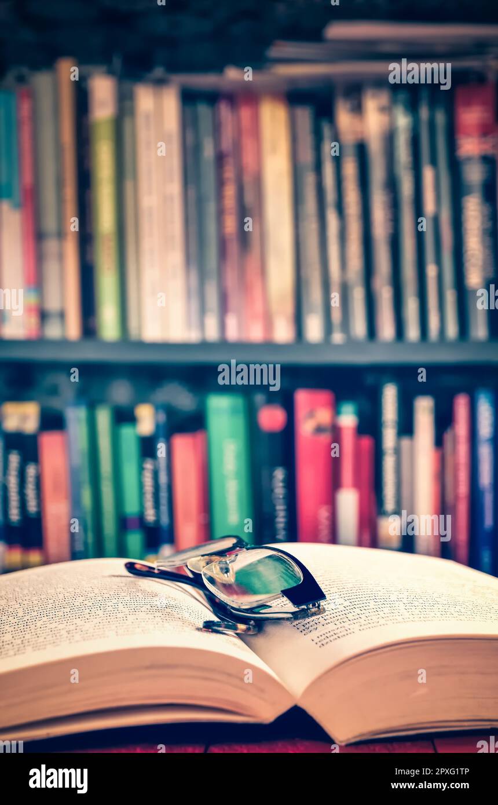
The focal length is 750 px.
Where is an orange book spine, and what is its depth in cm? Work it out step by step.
Position in the image: (70, 196)
Endpoints: (65, 59), (72, 339)
Span in pixels = √((72 - 65)² + (339 - 59)²) = 280 px
Real span ≈ 24.0 cm
Depth = focal length · real span / span in pixels = 750 · 24.0 / 280 = 64.3 cm
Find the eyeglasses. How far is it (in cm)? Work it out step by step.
Position in the image: (241, 583)
Endpoints: (126, 562), (324, 599)
Span in pixels = √((324 - 126)² + (599 - 562)²) = 201 px
Real span ≈ 13.1 cm
Depth = focal length · real span / span in pixels = 750 · 13.1 / 201 = 48.9 cm
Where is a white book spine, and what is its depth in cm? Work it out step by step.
Position in the image: (149, 216)
Endpoints: (144, 84), (154, 340)
Span in pixels = √((154 - 144)² + (340 - 84)²) = 256 px
Real span ≈ 22.1 cm
Depth = focal length · real span / span in pixels = 750 · 22.1 / 256 = 64.7 cm
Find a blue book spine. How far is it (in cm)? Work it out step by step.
Position in the image: (430, 219)
Endpoints: (423, 88), (435, 340)
Span in pixels = √((435 - 423)² + (340 - 88)²) = 252 px
Real span ≈ 21.8 cm
Depth = focal length · real span / span in pixels = 750 · 21.8 / 252 = 64.9 cm
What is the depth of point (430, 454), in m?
0.67
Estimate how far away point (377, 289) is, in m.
0.66
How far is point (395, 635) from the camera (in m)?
0.41
